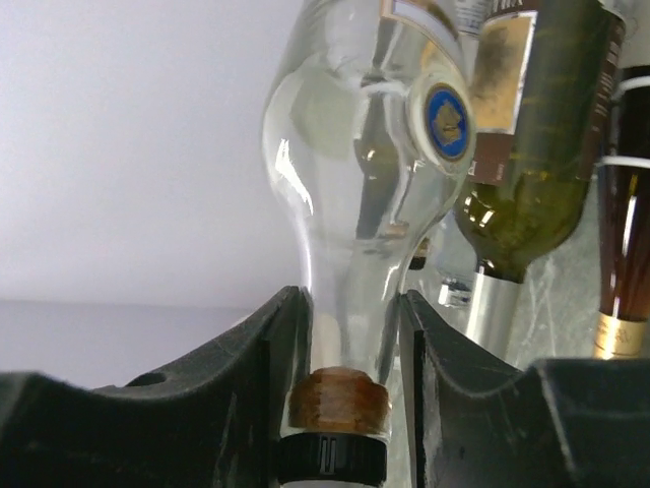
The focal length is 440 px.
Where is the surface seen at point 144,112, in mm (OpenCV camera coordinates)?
(-230, -169, 587)

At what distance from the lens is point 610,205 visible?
273 millimetres

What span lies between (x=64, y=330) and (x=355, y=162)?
1047 millimetres

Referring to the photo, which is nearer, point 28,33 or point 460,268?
point 460,268

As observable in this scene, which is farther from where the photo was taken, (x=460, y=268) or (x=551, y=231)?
(x=460, y=268)

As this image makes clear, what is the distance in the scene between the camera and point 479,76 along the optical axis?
223 millimetres

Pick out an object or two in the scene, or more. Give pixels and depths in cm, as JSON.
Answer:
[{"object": "blue round seal", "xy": [447, 121], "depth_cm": 12.7}]

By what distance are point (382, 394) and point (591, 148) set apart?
0.565ft

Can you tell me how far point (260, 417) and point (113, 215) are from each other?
762 millimetres

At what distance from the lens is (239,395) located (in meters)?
0.075

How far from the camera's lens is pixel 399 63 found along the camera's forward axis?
12.4 centimetres

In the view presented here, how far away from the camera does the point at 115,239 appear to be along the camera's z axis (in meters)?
0.831

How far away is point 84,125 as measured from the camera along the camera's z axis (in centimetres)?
60.3

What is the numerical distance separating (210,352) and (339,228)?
5.2 centimetres

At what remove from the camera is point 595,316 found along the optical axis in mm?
334

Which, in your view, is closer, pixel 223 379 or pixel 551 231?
pixel 223 379

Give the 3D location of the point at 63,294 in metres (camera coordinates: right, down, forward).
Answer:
(-0.556, 0.107, 0.995)

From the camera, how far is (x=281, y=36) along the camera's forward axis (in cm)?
49.5
